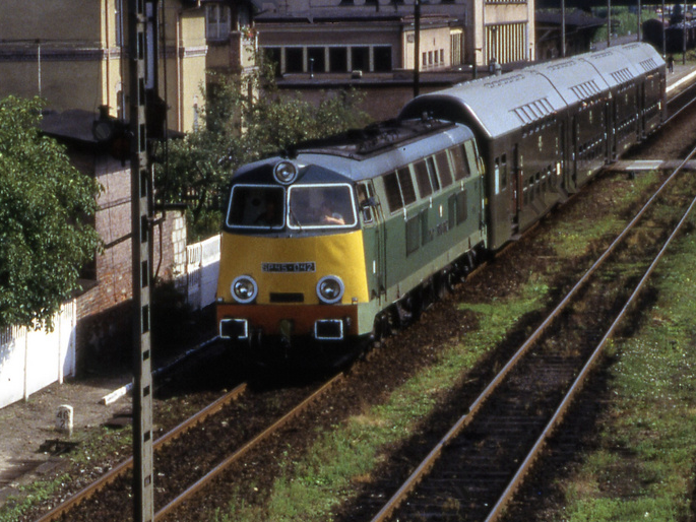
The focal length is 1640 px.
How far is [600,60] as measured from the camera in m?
51.9

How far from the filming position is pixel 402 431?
2046 centimetres

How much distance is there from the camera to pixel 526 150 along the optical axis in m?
33.8

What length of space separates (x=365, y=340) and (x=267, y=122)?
43.8ft

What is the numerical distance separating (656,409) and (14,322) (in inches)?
344

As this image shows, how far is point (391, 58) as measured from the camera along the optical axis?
64.1m

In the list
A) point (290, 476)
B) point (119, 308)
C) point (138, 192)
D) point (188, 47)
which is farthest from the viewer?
point (188, 47)

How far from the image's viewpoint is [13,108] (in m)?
24.0

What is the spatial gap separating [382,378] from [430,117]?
319 inches

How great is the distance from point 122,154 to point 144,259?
100 centimetres

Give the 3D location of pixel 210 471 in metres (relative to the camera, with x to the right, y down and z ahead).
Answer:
(-1.52, 2.34, 18.38)

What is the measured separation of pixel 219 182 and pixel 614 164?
70.7 ft

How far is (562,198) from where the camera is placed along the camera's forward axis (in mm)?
39423

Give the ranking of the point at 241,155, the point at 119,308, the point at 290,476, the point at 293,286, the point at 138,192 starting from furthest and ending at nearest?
the point at 241,155
the point at 119,308
the point at 293,286
the point at 290,476
the point at 138,192

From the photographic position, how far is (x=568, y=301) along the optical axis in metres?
28.6

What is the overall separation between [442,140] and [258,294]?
6.32 metres

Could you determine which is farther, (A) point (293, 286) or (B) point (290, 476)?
(A) point (293, 286)

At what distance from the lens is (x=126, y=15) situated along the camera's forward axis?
13466 mm

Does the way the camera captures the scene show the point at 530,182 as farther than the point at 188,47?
No

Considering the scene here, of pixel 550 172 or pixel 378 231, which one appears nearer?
pixel 378 231

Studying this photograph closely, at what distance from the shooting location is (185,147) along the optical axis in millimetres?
32975

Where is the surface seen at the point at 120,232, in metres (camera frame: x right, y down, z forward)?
(-3.76, -0.48, 27.24)

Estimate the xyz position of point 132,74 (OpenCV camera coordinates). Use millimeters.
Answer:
(-1709, -1481, 13048)
